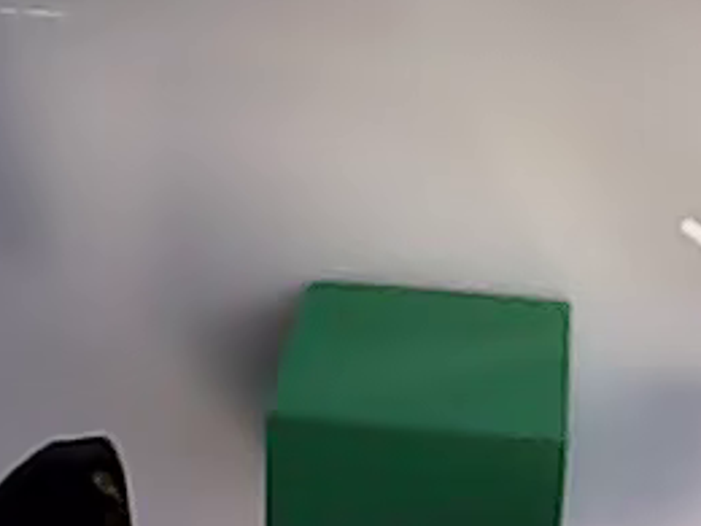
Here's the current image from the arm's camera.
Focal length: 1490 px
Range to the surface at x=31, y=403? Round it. It's 12 cm away.
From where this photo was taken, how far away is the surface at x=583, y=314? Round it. Estimated at 11 cm.
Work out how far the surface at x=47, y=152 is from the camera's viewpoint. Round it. Close to 12 cm.
